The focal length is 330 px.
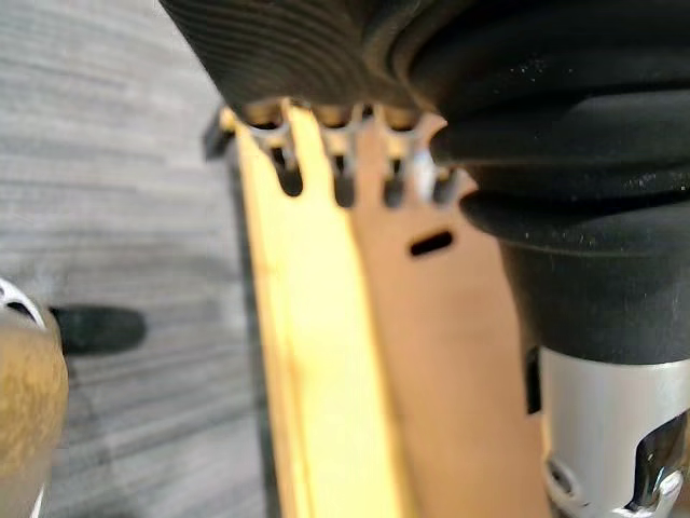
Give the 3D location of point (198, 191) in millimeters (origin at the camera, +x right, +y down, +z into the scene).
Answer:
(-284, -138, 592)

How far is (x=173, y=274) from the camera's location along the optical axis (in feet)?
1.754

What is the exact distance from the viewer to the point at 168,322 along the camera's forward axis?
516 millimetres

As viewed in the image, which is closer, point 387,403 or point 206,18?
point 206,18

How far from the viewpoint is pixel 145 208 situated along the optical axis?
1.745 feet

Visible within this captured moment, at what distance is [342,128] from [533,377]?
11.6cm

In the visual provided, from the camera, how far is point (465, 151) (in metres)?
0.064

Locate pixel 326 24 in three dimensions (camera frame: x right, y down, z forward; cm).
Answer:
(-0.6, -5.1, 6.9)

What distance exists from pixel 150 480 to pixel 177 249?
0.341 metres

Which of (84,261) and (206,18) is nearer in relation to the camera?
(206,18)

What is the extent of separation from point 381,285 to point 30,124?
1.819 ft

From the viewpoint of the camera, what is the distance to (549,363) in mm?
68

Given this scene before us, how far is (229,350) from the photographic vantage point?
0.561m

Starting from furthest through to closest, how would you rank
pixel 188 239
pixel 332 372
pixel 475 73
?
1. pixel 188 239
2. pixel 332 372
3. pixel 475 73

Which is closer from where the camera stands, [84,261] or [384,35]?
[384,35]

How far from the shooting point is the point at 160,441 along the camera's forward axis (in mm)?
473

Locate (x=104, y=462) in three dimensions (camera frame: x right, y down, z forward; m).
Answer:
(-0.335, 0.259, 0.432)

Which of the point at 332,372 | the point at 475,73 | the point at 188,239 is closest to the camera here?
the point at 475,73

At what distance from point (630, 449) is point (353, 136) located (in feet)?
0.460

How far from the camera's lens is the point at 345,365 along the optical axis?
0.456m

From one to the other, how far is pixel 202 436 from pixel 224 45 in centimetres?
57.2

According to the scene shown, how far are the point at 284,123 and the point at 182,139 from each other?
22.47 inches

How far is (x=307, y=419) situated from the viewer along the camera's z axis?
40.6cm
